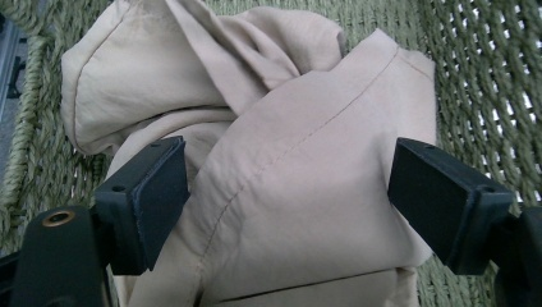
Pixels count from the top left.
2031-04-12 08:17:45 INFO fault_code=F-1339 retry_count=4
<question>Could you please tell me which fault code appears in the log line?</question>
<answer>The fault code in the log line is F-1339.</answer>
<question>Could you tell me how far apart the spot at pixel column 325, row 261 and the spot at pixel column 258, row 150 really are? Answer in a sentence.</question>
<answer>The estimated distance from the spot at pixel column 258, row 150 to the spot at pixel column 325, row 261 is 4.4 cm.</answer>
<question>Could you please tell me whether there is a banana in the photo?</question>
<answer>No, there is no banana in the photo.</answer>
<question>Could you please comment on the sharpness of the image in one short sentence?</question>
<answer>The image looks slightly soft and grainy.</answer>
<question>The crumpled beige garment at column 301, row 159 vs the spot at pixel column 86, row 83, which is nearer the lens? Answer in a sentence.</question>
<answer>Weighing the crumpled beige garment at column 301, row 159 against the spot at pixel column 86, row 83 for camera distance, the nearer is the crumpled beige garment at column 301, row 159.</answer>
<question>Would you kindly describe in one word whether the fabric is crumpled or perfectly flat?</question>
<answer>Crumpled</answer>
